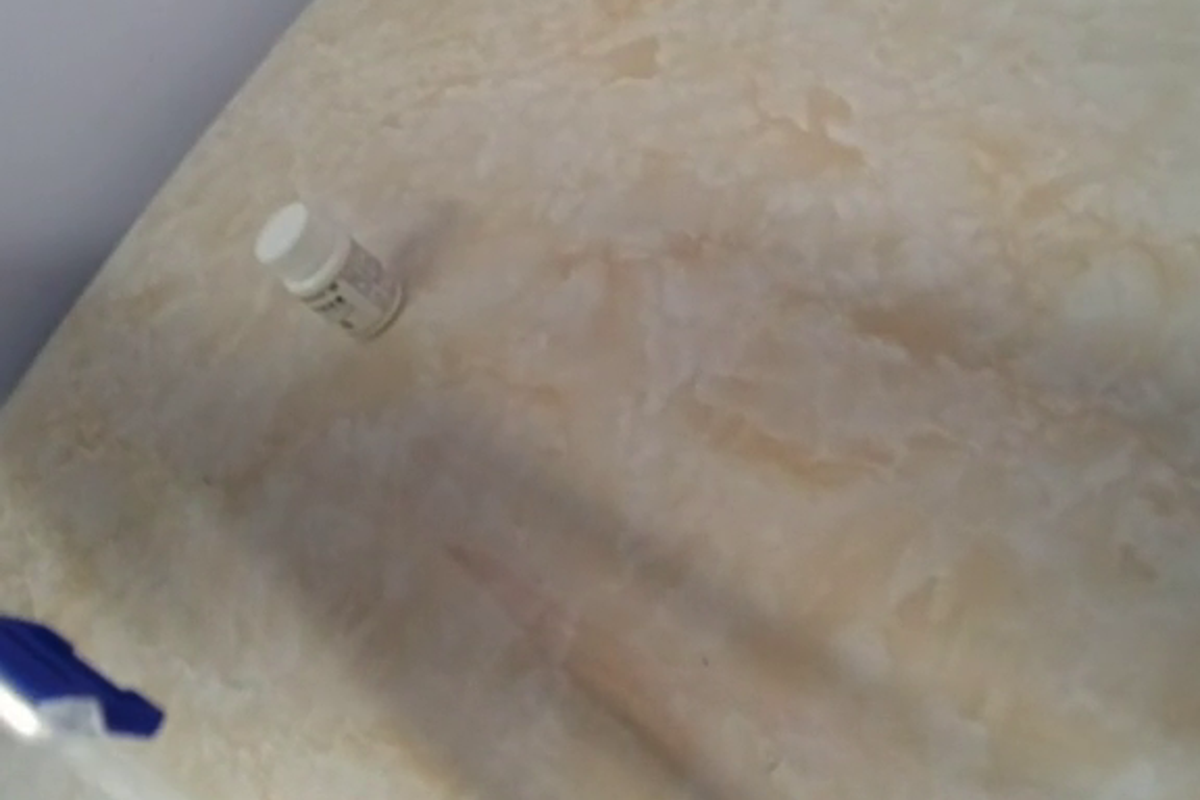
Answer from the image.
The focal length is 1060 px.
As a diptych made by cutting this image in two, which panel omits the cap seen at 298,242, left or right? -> Right.
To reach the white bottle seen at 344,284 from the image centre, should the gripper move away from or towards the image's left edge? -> Towards.
